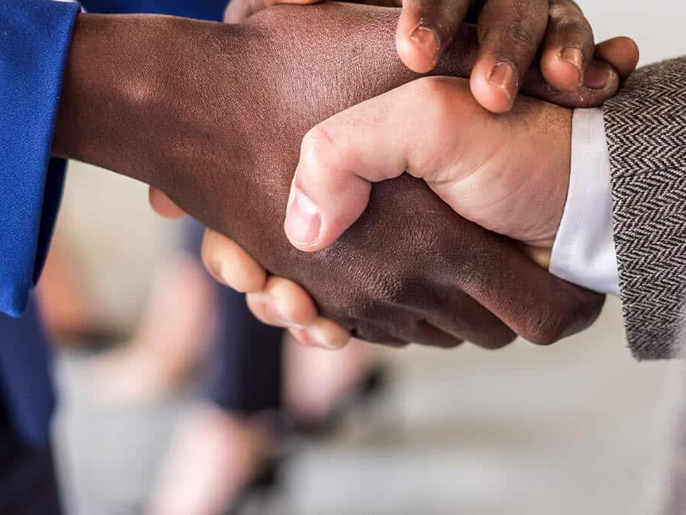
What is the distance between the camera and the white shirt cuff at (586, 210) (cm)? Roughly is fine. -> Roughly 88 cm.
